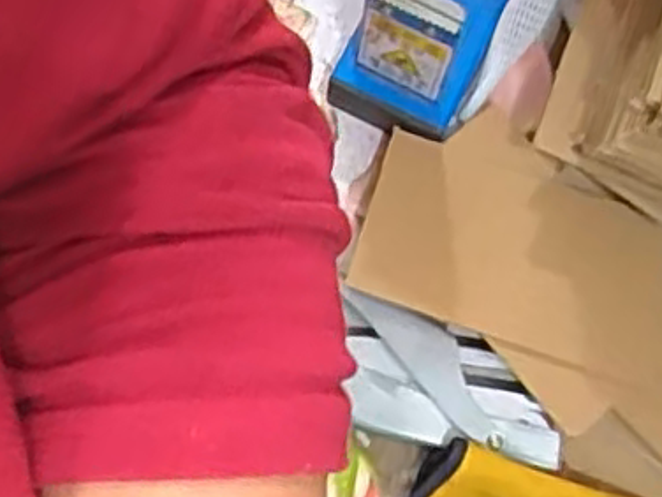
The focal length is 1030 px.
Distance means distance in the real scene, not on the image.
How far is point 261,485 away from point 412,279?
10.69 inches

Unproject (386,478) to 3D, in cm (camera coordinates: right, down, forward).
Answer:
(2.6, 10.5, 48.4)

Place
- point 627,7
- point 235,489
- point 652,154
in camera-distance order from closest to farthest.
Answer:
point 235,489
point 652,154
point 627,7

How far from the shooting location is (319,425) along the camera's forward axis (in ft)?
0.714

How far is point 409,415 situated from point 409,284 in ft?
0.189

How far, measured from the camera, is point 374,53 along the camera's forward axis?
1.543ft

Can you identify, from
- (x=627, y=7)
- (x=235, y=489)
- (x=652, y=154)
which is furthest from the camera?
(x=627, y=7)

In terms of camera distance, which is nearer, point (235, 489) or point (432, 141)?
point (235, 489)

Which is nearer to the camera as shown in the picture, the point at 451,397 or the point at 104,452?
the point at 104,452

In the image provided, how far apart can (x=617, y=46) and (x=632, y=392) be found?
0.504 ft

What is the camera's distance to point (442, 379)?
0.472 meters

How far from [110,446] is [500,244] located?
0.979 ft

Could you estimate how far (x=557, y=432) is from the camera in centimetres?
46.3

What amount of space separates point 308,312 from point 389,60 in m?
0.265

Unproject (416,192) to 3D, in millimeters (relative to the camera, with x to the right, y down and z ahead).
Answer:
(40, -26, 483)

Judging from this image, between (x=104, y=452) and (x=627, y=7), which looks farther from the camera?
(x=627, y=7)

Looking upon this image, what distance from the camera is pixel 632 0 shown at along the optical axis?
45.1 centimetres

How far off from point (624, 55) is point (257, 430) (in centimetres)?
29.9

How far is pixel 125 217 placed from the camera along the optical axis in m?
0.221

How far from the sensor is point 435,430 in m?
0.463

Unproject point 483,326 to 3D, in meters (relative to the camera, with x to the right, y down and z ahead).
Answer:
(0.069, 0.035, 0.468)

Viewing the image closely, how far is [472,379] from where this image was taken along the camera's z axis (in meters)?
0.477

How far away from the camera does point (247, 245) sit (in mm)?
220
